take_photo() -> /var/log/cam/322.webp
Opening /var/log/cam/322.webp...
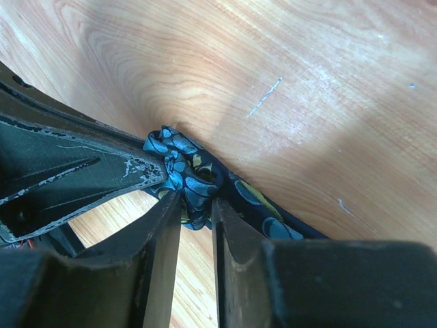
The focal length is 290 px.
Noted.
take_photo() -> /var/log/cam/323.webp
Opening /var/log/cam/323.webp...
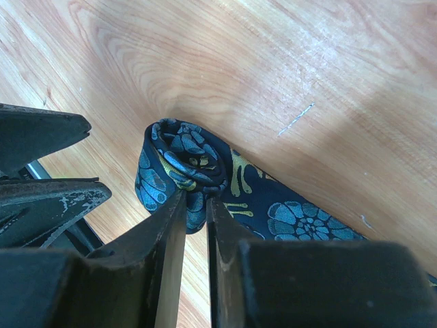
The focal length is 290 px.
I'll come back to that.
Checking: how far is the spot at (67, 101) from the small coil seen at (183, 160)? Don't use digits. One hundred forty-three millimetres
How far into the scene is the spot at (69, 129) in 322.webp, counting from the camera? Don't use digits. One hundred twenty-nine millimetres
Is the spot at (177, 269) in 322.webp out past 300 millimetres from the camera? Nope
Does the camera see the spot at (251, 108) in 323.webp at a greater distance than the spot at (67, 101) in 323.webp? Nope
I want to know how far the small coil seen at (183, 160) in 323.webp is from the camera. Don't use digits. One hundred forty-five millimetres
